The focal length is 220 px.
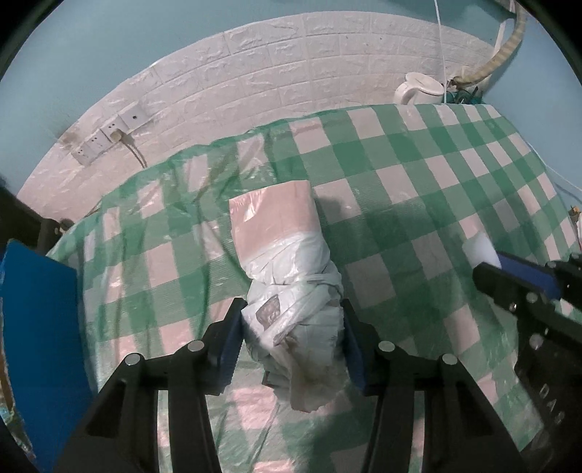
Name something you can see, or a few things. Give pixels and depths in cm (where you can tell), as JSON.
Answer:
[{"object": "green-and-white checked tablecloth", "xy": [418, 204], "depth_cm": 16.8}, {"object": "blue panel", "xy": [40, 309]}]

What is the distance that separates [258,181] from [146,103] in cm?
56.6

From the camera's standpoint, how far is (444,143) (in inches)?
7.05

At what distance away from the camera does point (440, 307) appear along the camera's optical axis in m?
0.14

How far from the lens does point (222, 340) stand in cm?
8.0

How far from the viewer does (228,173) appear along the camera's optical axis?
0.18m

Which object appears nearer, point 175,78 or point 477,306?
point 477,306

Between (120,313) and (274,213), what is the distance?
16.4 cm

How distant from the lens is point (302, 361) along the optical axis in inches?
3.19

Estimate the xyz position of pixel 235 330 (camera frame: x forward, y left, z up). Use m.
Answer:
(0.091, 0.024, -0.038)

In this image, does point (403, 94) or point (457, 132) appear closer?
point (457, 132)

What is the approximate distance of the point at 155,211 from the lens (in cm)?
18.2

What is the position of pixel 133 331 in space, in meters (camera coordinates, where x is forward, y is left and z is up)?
(0.144, 0.131, -0.073)

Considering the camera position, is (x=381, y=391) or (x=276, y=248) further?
(x=276, y=248)

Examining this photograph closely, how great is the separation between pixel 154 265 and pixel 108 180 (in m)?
0.77

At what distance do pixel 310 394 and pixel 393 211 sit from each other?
149 millimetres

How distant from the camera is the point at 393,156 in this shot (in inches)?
7.13

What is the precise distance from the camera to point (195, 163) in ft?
0.61
